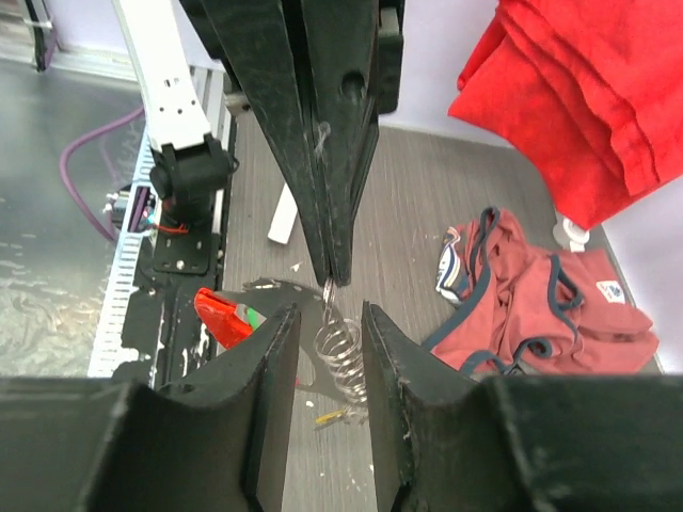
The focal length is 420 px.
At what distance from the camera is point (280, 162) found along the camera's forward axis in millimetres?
147

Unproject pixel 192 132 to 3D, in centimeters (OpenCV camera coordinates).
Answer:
(-15.8, -14.1, 46.0)

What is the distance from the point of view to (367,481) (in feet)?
1.59

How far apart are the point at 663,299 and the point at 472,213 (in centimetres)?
35.1

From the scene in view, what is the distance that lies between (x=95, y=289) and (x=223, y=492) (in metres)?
0.53

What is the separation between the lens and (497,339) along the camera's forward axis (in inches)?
23.43

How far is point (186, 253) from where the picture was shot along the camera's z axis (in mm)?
556

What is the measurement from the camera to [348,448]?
498 mm

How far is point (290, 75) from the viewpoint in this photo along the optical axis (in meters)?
0.13

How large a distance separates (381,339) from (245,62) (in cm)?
9.1

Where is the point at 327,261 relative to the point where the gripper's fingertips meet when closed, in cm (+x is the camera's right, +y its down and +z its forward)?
(-0.1, -1.7, 1.9)

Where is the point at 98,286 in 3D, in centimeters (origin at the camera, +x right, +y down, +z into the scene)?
(-29.2, 3.2, 51.3)

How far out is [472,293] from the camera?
60.8 centimetres

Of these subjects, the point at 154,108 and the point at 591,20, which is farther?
the point at 591,20

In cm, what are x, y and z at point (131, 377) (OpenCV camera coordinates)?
(-23.2, 13.2, 47.3)

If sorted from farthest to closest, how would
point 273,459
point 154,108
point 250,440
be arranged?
point 154,108
point 273,459
point 250,440

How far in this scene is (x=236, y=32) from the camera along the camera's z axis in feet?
0.39

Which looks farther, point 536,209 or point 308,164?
point 536,209

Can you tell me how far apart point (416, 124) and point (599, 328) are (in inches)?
18.89

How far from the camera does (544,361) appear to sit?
0.61 m

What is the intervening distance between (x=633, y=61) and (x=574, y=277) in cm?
32.9

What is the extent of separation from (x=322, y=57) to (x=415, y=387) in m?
0.10

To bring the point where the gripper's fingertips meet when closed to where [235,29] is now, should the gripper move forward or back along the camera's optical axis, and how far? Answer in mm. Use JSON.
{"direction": "back", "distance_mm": 31}

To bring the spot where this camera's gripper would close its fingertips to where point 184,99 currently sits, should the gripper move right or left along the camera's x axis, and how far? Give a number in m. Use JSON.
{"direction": "left", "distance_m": 0.159}

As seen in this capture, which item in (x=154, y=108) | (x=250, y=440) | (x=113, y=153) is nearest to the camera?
(x=250, y=440)

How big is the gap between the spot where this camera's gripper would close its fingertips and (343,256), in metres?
0.03

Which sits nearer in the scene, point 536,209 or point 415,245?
point 415,245
